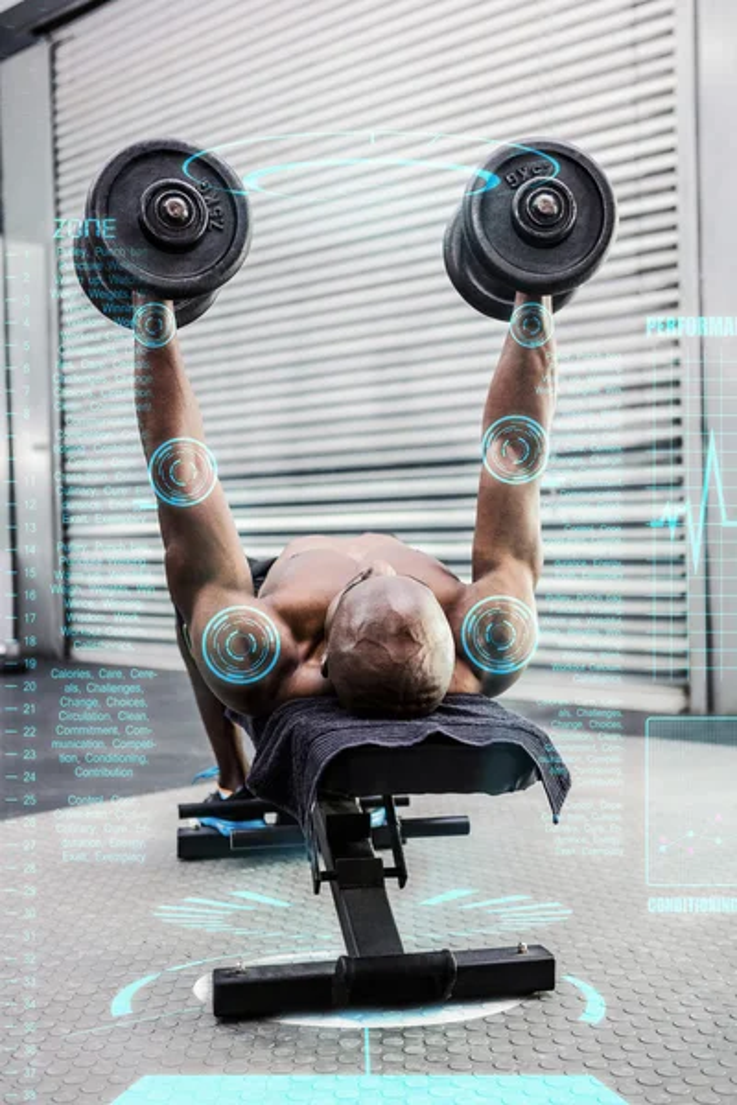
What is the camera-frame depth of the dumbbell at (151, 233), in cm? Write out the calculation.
Edge pixels: (179, 140), (179, 328)
True size across the line of sight ≈ 22.5 cm
Size in pixels = 328 − 140 = 188 px
Focal length ≈ 1060 px
Distance from the camera = focal length × true size ÷ size in pixels = 1060 × 22.5 ÷ 188 = 126.9 cm
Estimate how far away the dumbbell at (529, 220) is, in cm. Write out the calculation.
Edge pixels: (505, 146), (505, 322)
True size across the line of sight ≈ 22.5 cm
Size in pixels = 322 − 146 = 176 px
Distance from the camera = focal length × true size ÷ size in pixels = 1060 × 22.5 ÷ 176 = 135.5 cm
